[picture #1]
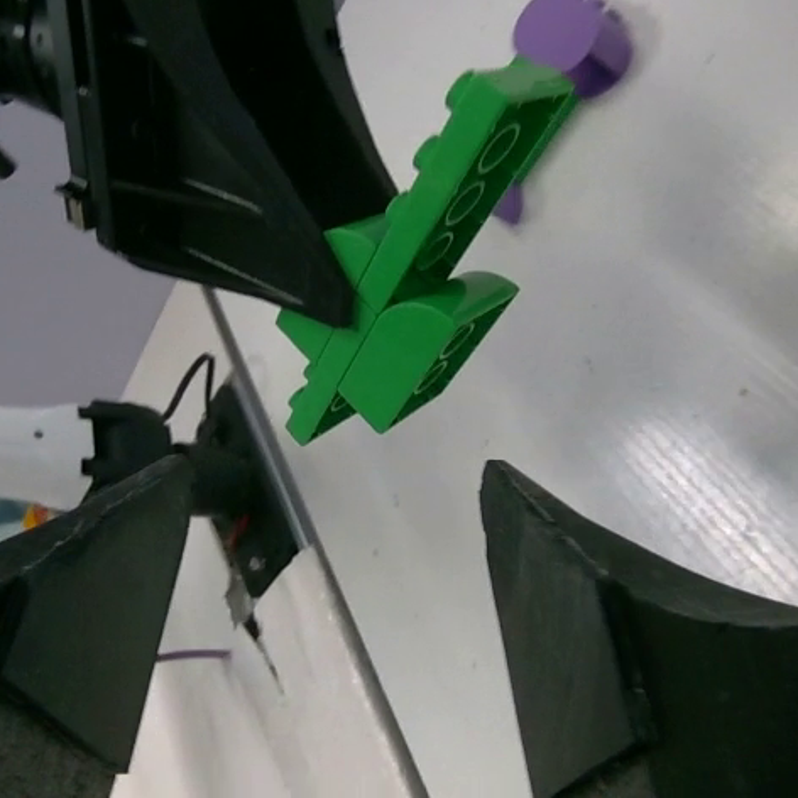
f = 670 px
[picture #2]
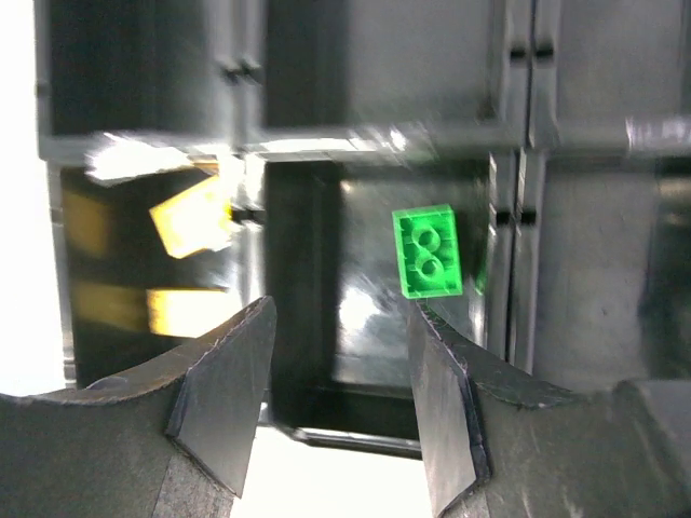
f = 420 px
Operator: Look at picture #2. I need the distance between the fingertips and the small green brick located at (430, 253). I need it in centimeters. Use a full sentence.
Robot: Measured from the fingertips, the small green brick located at (430, 253) is 9.7 cm away.
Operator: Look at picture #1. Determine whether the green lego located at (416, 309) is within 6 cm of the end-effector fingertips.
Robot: Yes.
